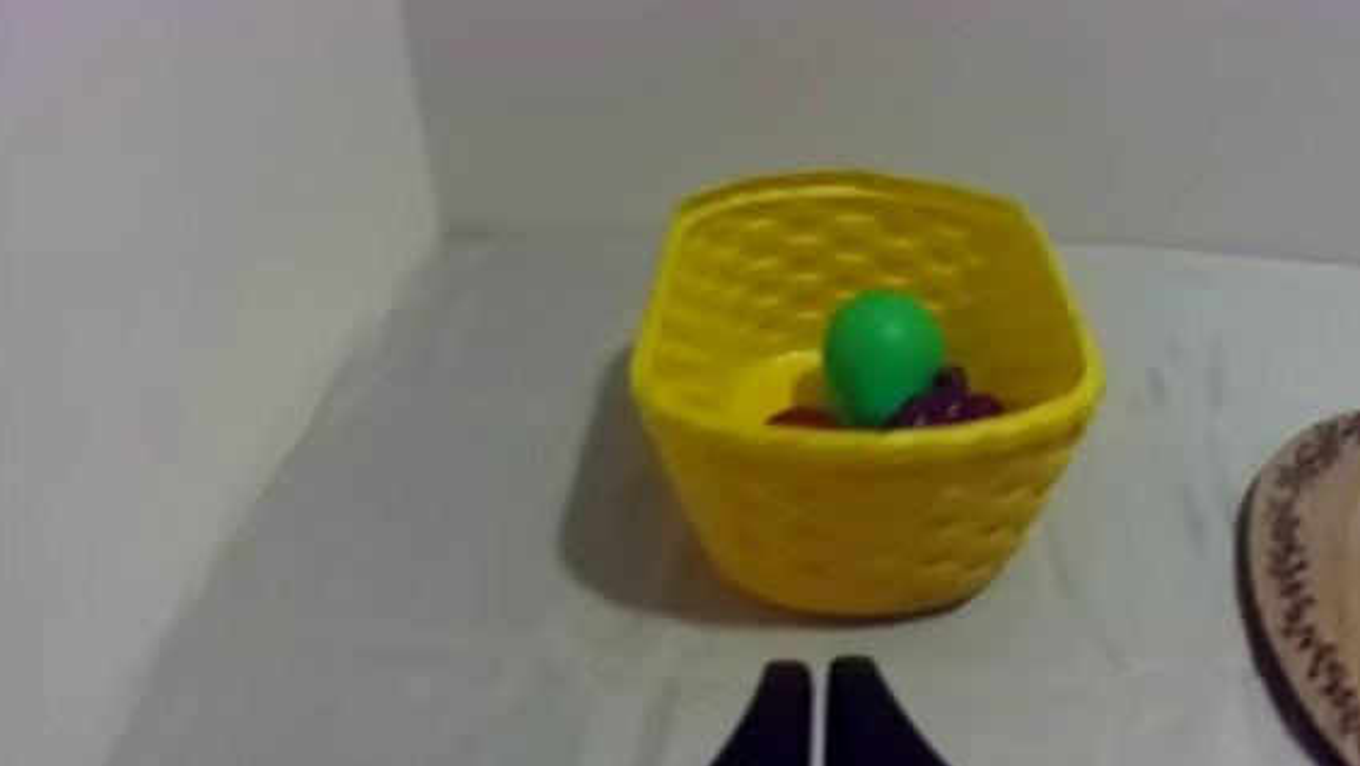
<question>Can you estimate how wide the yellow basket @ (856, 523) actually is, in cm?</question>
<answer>17</answer>
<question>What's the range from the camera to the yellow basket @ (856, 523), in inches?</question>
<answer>13</answer>
